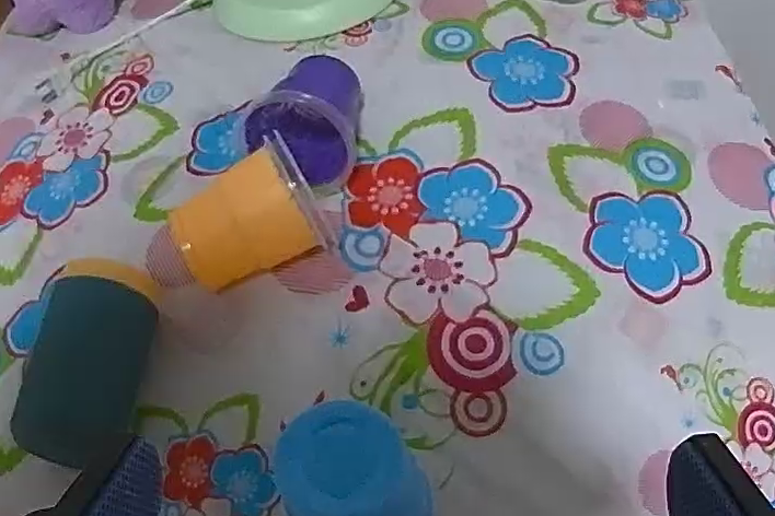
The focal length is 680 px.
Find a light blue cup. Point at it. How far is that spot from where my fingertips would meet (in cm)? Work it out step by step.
Where the fingertips would meet: at (418, 441), depth ≈ 12.9 cm
Light blue cup: at (354, 488), depth ≈ 25.2 cm
Ahead = object depth - fingertip depth = 25.2 - 12.9 = 12.3 cm
Right of the fingertips ≈ -2.4 cm
Down from the fingertips ≈ 5.4 cm
Straight-line distance = √(ahead² + right² + down²) = √(12.3² + (-2.4)² + 5.4²) = 13.6 cm
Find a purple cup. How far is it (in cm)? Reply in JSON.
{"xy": [310, 121], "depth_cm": 41.5}
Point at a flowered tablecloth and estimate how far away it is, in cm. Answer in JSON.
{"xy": [583, 493], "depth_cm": 32.1}
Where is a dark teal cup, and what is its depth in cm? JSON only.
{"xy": [85, 367], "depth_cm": 32.3}
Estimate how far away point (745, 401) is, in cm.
34.1
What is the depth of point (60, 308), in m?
0.34
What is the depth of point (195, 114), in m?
0.51
